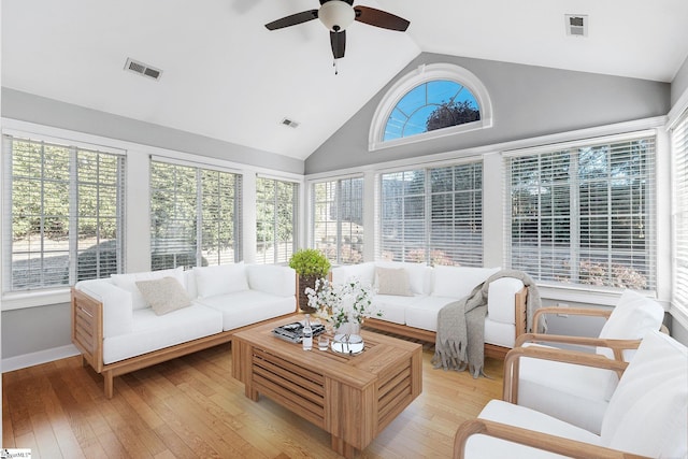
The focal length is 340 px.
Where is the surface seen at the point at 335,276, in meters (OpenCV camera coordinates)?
(-0.10, 0.60, 4.34)

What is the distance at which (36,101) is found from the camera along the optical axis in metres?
3.38

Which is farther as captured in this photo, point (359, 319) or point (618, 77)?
point (618, 77)

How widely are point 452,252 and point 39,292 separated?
4.68m

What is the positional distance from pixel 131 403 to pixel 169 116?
127 inches

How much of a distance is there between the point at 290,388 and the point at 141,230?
9.68 ft

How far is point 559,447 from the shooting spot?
3.96 feet

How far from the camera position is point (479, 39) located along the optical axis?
373 centimetres

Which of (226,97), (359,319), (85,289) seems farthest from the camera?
(226,97)

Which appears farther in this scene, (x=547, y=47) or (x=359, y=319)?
(x=547, y=47)

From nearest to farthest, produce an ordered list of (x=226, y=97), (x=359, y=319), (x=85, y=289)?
1. (x=359, y=319)
2. (x=85, y=289)
3. (x=226, y=97)

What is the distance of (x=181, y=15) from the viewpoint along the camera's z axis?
3.19 meters

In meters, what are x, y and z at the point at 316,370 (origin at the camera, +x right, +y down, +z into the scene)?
(-0.17, 0.89, 2.16)

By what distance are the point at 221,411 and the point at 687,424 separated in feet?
8.41

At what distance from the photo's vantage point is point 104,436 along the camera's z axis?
88.0 inches

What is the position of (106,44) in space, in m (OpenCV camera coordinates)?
(-2.20, -1.72, 3.17)

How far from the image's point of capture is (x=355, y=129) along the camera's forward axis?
5609 millimetres

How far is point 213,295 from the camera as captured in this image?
403 centimetres

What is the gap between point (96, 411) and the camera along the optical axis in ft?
8.26

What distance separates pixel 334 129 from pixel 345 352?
4271 millimetres

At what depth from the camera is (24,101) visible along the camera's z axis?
3.31 meters

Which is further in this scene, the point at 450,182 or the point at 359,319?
the point at 450,182

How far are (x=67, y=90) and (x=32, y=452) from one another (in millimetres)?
3210
